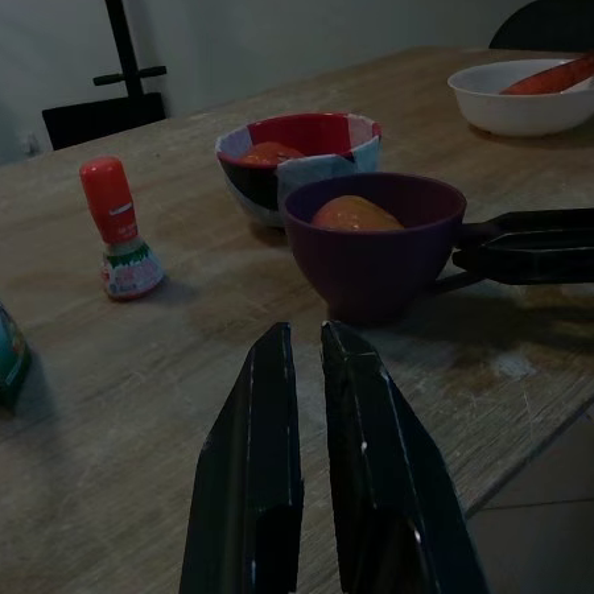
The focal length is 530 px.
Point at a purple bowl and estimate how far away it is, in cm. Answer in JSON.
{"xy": [367, 273], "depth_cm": 27.1}
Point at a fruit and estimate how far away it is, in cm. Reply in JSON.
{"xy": [268, 152], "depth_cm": 41.0}
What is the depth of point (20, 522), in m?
0.222
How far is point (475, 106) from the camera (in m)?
0.542
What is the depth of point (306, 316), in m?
0.324
